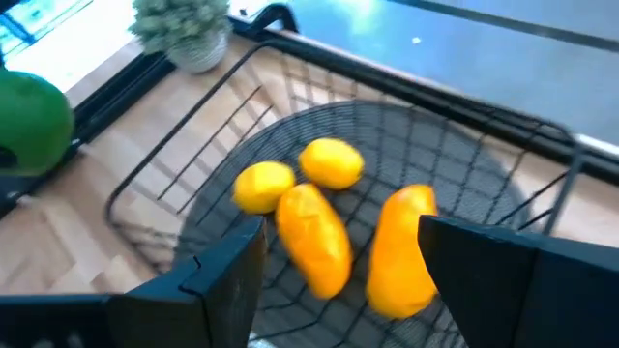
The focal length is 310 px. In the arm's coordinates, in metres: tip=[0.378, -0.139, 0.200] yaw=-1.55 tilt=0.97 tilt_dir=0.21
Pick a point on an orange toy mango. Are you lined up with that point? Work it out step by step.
Orange toy mango: pixel (400, 290)
Going straight down, the gripper lands at: (384, 310)
Offset right in the image ≈ 0.014 m
Offset up in the image ≈ 0.013 m
Image right, in the arm's axes = (cos(yaw), sin(yaw)) = (cos(-1.55), sin(-1.55)) = (0.021, -1.000)
Image up, in the arm's axes = (-sin(yaw), cos(yaw)) = (1.000, 0.021)
Move = offset right × image right + offset up × image up = 0.014 × (0.021, -1.000) + 0.013 × (1.000, 0.021) = (0.013, -0.014) m
New position = tip + move = (0.378, -0.139) + (0.013, -0.014) = (0.391, -0.153) m
Length of the move = √(0.013² + (-0.014)²) = 0.019 m
Lined up (within 0.02 m)? 0.019 < 0.02, so yes
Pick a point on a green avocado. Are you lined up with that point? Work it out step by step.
Green avocado: pixel (35, 109)
Going straight down, the gripper lands at: (384, 310)
Offset right in the image ≈ -0.167 m
Offset up in the image ≈ 0.081 m
Image right, in the arm's axes = (cos(yaw), sin(yaw)) = (cos(-1.55), sin(-1.55)) = (0.021, -1.000)
Image up, in the arm's axes = (-sin(yaw), cos(yaw)) = (1.000, 0.021)
Move = offset right × image right + offset up × image up = -0.167 × (0.021, -1.000) + 0.081 × (1.000, 0.021) = (0.077, 0.169) m
New position = tip + move = (0.378, -0.139) + (0.077, 0.169) = (0.455, 0.030) m
Length of the move = √(0.077² + 0.169²) = 0.186 m
Lined up (within 0.02 m)? 0.186 ≥ 0.02, so no
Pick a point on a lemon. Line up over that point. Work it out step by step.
Lemon: pixel (265, 180)
Going straight down, the gripper lands at: (384, 310)
Offset right in the image ≈ -0.106 m
Offset up in the image ≈ 0.130 m
Image right, in the arm's axes = (cos(yaw), sin(yaw)) = (cos(-1.55), sin(-1.55)) = (0.021, -1.000)
Image up, in the arm's axes = (-sin(yaw), cos(yaw)) = (1.000, 0.021)
Move = offset right × image right + offset up × image up = -0.106 × (0.021, -1.000) + 0.130 × (1.000, 0.021) = (0.128, 0.109) m
New position = tip + move = (0.378, -0.139) + (0.128, 0.109) = (0.506, -0.030) m
Length of the move = √(0.128² + 0.109²) = 0.168 m
Lined up before moving (within 0.02 m)? 0.168 ≥ 0.02, so no
